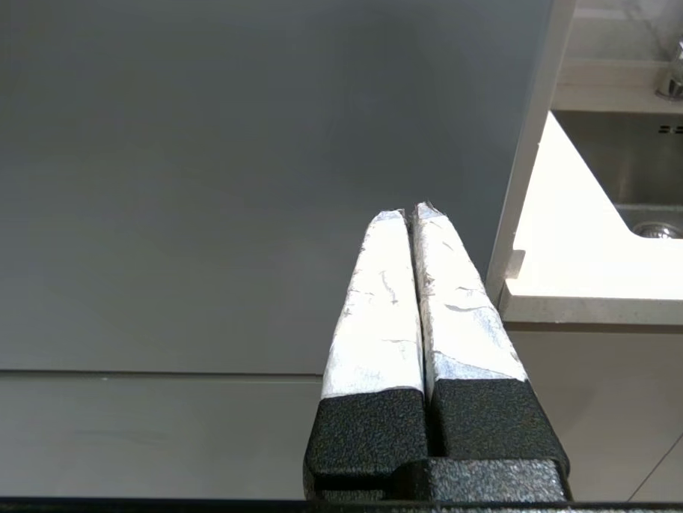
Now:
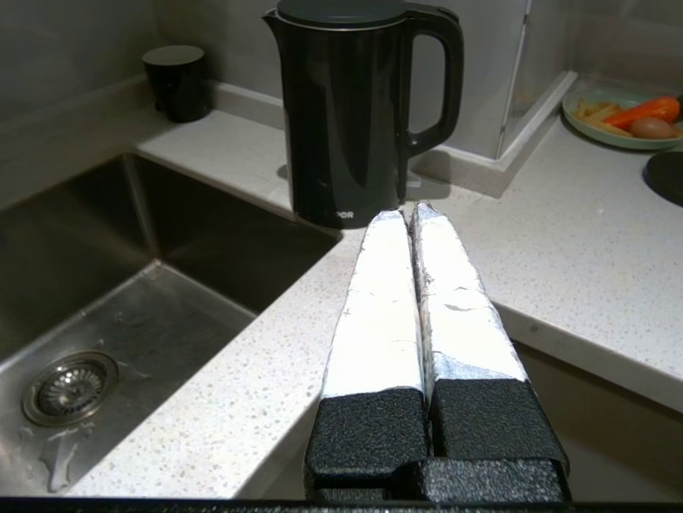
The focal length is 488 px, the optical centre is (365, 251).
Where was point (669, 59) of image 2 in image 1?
out of view
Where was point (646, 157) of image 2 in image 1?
out of view
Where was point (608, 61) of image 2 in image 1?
out of view
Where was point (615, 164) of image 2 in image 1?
out of view
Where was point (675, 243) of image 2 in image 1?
out of view
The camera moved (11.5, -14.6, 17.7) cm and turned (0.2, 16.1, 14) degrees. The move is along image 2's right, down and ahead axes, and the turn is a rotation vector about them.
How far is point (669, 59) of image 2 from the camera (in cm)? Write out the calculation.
Same point in image 1: out of view, so can't triangulate
Depth by eye ≈ 76.6 cm
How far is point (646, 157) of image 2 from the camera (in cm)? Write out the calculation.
Same point in image 1: out of view, so can't triangulate
Depth by eye ≈ 69.1 cm
